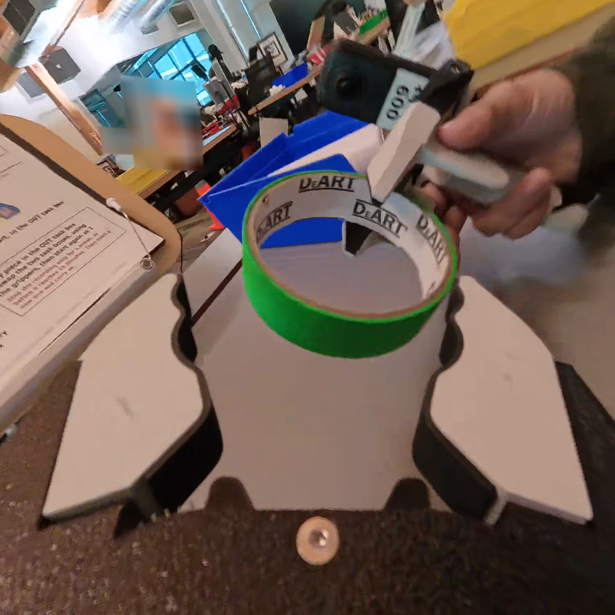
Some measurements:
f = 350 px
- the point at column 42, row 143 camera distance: 38.3 centimeters
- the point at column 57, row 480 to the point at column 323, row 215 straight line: 14.4 centimeters
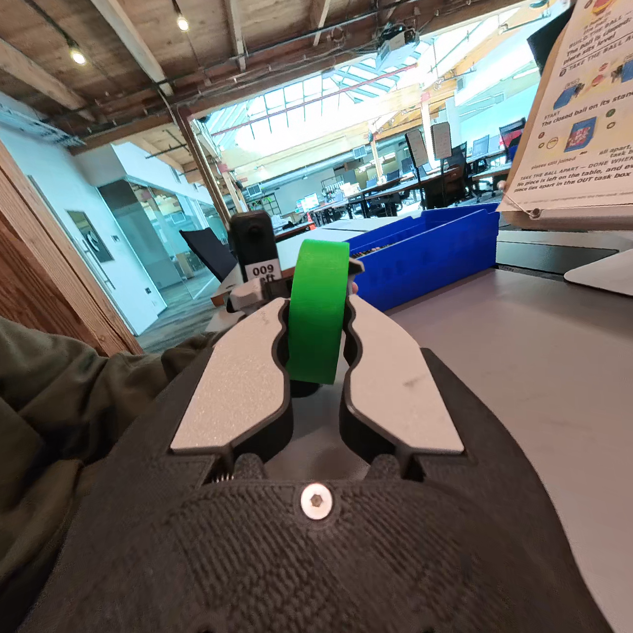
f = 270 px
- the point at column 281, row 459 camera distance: 24.0 centimeters
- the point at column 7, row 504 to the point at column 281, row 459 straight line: 25.3 centimeters
